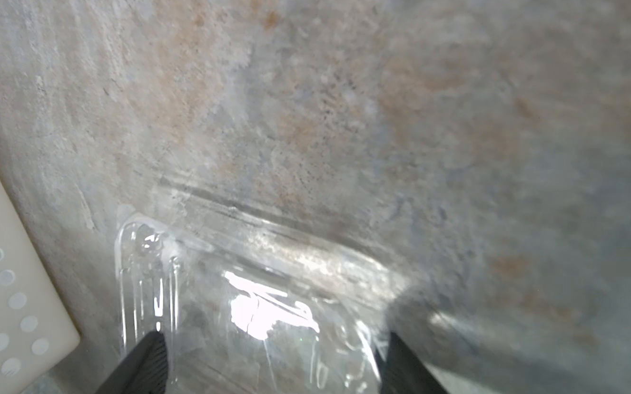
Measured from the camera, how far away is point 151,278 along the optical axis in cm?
15.2

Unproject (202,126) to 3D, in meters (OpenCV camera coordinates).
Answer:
(-0.041, -0.024, 0.109)

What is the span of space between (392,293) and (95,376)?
23.0 cm

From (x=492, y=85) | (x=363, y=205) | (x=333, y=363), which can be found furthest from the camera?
(x=333, y=363)

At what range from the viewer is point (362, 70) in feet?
0.271

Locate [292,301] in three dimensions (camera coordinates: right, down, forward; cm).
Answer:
(-0.9, 3.5, 11.9)

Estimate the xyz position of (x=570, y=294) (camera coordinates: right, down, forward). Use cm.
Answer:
(5.7, 2.0, 8.3)

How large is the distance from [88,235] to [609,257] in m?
0.206

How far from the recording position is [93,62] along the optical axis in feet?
0.396

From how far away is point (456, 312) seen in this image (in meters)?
0.096

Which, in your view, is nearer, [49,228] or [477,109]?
[477,109]

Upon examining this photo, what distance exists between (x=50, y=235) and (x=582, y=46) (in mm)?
253

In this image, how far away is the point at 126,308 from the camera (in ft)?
0.563

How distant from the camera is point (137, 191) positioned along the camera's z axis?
136mm

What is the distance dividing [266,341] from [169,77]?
0.336ft

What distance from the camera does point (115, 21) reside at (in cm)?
10.9

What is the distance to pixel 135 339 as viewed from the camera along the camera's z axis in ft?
0.583

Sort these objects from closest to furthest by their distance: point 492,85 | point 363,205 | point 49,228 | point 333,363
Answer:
point 492,85 < point 363,205 < point 333,363 < point 49,228

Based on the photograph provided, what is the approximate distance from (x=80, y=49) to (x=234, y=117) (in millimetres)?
84

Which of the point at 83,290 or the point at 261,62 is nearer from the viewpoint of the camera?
the point at 261,62

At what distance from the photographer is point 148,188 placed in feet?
0.433

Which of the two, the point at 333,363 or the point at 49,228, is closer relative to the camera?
the point at 333,363
